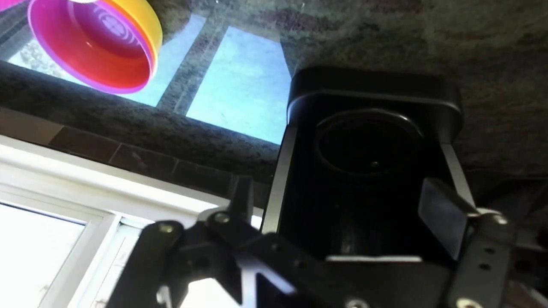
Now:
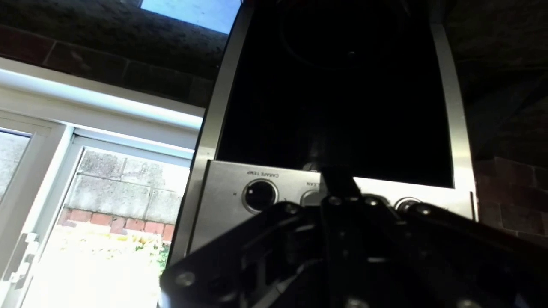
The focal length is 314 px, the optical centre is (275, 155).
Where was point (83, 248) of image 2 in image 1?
out of view
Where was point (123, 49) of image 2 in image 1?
[176, 151]
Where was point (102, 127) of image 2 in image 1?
[148, 218]
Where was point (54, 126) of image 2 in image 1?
[105, 216]
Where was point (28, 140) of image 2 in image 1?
[83, 227]
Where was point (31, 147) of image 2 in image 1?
[84, 234]
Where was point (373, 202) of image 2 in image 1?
on the gripper
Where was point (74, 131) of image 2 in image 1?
[120, 220]
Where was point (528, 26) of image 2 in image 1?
[523, 145]
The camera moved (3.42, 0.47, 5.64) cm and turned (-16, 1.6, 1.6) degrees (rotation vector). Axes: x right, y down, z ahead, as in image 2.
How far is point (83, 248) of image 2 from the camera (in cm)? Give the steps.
Same point in image 1: out of view, so can't triangulate
Estimated depth ≈ 48.9 cm
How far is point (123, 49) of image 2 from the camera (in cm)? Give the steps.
Same point in image 1: (176, 151)
Lens distortion: small
With the camera's turn undone = (176, 151) rotated by (16, -1.6, -1.6) degrees = (160, 63)
Shift in x = 160 - 123 = 37 px
Pixels from centre = 160 - 275 = -115 px
Depth = (focal length · move right - pixels from centre · move ahead) / shift = (314 · 3.42 - (-115) · 5.64) / 37 = (1073.88 - (-648.6)) / 37 = 1722.48 / 37 = 46.6 cm
